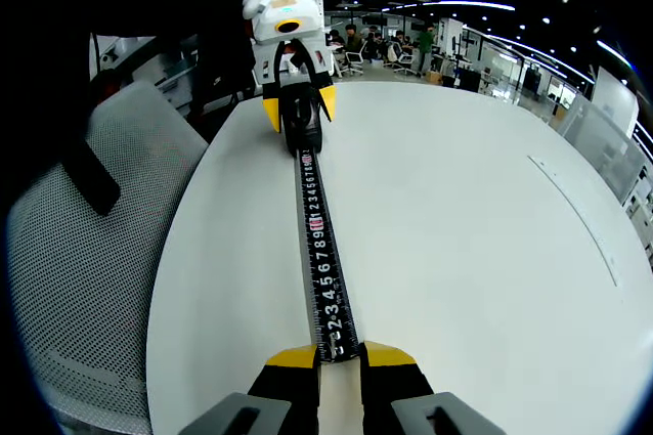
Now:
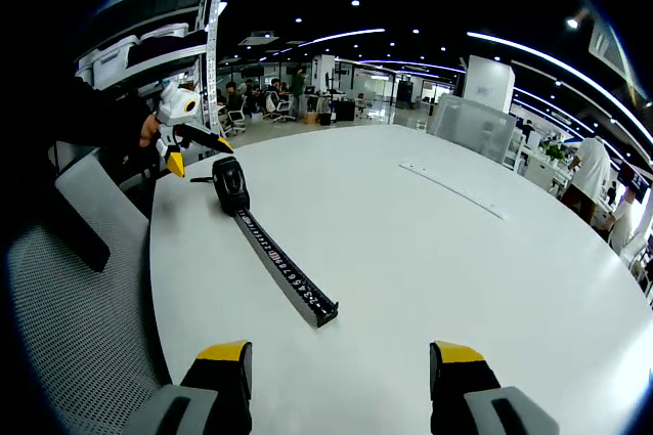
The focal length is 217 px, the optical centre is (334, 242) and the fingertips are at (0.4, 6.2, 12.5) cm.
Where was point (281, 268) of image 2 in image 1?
[316, 248]
